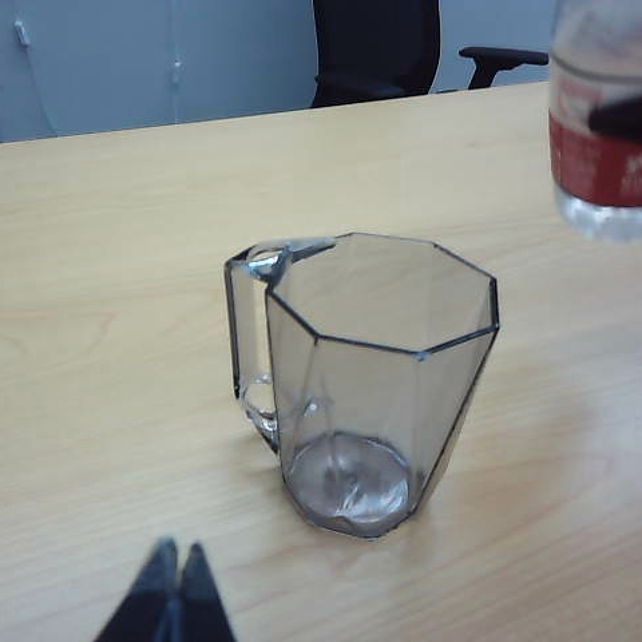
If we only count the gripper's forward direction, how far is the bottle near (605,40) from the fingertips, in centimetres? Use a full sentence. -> Looking down the gripper's axis, the fingertips are behind the bottle near (605,40) by 22.0 centimetres.
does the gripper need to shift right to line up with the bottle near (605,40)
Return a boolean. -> true
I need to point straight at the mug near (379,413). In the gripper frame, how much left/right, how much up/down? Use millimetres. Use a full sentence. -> The in-plane displacement from the gripper axis to the mug near (379,413) amounts to 55 millimetres right and 45 millimetres down.
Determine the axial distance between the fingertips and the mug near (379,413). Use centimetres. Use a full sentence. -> In the pointing direction, the distance still to close between the jaws and the mug near (379,413) is 9.8 centimetres.
